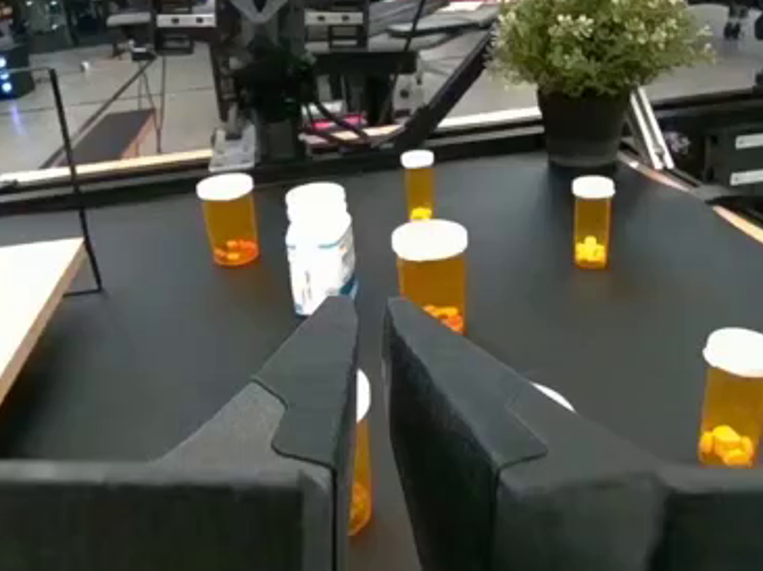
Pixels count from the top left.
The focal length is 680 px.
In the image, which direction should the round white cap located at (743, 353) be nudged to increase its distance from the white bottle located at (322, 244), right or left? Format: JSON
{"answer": "right"}
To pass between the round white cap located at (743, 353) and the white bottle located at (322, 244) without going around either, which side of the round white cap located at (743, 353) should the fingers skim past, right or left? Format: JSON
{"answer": "left"}
